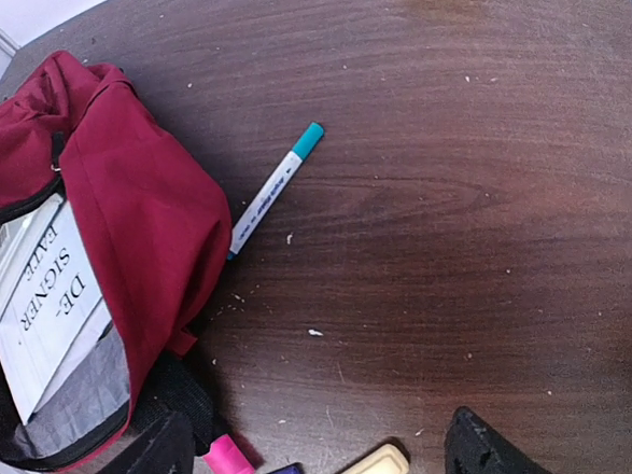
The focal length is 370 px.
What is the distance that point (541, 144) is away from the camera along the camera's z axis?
9.29 inches

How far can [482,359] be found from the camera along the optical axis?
204 millimetres

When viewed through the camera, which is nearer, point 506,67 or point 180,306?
point 180,306

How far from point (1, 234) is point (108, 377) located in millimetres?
169

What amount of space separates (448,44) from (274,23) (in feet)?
0.594

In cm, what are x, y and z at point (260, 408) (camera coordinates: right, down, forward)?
(-3.7, 11.6, 22.6)

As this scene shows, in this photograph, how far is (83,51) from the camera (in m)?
0.440

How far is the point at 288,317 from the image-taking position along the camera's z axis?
242mm

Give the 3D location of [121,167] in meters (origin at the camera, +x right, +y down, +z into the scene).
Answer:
(-0.120, -0.043, 0.200)

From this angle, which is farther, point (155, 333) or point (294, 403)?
point (294, 403)

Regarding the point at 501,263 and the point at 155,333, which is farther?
the point at 501,263

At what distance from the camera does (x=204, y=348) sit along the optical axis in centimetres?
24.8

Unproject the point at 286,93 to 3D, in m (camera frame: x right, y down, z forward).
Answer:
(-0.025, -0.126, 0.303)

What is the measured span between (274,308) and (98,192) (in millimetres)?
137

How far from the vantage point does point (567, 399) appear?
0.180 metres

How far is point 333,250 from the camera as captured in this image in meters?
0.249

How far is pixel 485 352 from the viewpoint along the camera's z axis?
0.672ft

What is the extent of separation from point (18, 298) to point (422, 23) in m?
0.434

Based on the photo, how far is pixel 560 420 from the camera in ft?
0.582

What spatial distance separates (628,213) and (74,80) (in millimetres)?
509

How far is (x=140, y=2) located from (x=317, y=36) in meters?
0.346
